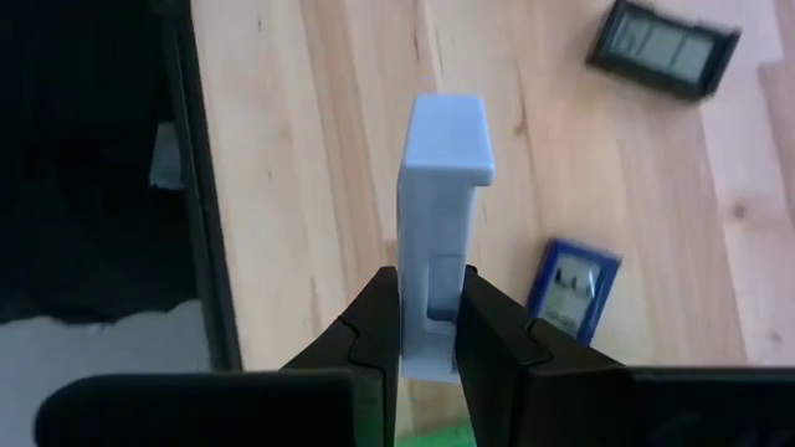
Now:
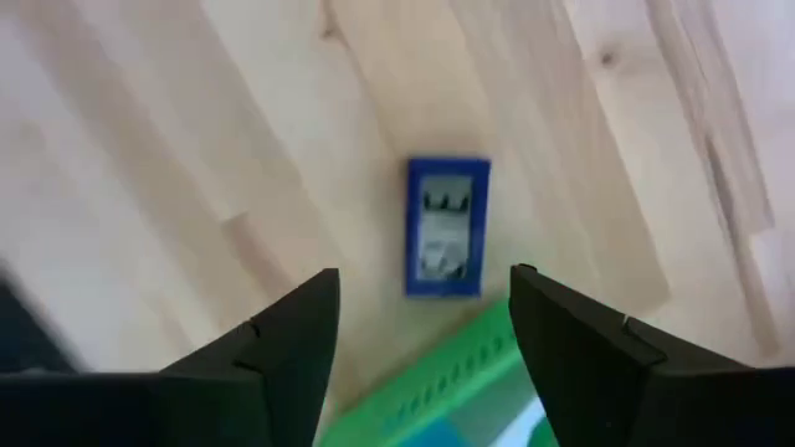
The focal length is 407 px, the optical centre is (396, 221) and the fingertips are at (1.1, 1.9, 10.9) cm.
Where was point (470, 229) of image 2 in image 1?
[588, 310]
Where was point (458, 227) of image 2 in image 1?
[578, 306]
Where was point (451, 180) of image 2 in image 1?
[581, 264]
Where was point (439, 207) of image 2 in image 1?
[567, 285]
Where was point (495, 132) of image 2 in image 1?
[627, 240]
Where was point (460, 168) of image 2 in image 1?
[593, 258]
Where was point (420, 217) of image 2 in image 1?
[548, 288]
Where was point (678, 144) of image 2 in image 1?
out of view
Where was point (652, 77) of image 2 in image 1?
[778, 235]
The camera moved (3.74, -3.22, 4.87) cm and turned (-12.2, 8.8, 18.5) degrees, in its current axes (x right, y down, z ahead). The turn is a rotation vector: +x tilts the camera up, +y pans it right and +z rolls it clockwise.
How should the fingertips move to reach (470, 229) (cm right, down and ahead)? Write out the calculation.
Same point in image 1: (588, 310)
Lens distortion: small
Without the rotation = (588, 310) rotated by (12.2, -8.8, -18.5) degrees = (519, 170)
Disparity in y = 170 − 229 = -59 px
Pixels from centre = 170 − 221 = -51 px
Depth = (focal length × move down − pixels from centre × move ahead) / disparity = (407 × (-3.22) − (-51) × 4.87) / (-59) = (-1310.54 − (-248.37)) / (-59) = -1062.17 / (-59) = 18.0 cm
Right of the camera = (x − centre x) × depth / focal length = (470 − 396) × 18.0 / 407 = 3.3 cm
Down from the camera = (y − centre y) × depth / focal length = (229 − 221) × 18.0 / 407 = 0.4 cm
From the fingertips = (right, down, depth) − fingertips = (3.3, 0.4, 18.0) − (1.1, 1.9, 10.9) = (2.2, -1.5, 7.1) cm
If I closed now, would that point be between the fingertips? no
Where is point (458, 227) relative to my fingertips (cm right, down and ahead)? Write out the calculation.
Same point in image 1: (578, 306)
Lens distortion: small
Without the rotation = (578, 306) rotated by (12.2, -8.8, -18.5) degrees = (510, 169)
Disparity in y = 169 − 227 = -58 px
Pixels from centre = 169 − 221 = -52 px
Depth = (focal length × move down − pixels from centre × move ahead) / disparity = (407 × (-3.22) − (-52) × 4.87) / (-58) = (-1310.54 − (-253.24)) / (-58) = -1057.3 / (-58) = 18.2 cm
Right of the camera = (x − centre x) × depth / focal length = (458 − 396) × 18.2 / 407 = 2.8 cm
Down from the camera = (y − centre y) × depth / focal length = (227 − 221) × 18.2 / 407 = 0.3 cm
From the fingertips = (right, down, depth) − fingertips = (2.8, 0.3, 18.2) − (1.1, 1.9, 10.9) = (1.7, -1.6, 7.3) cm
If I closed now, would that point be between the fingertips? no
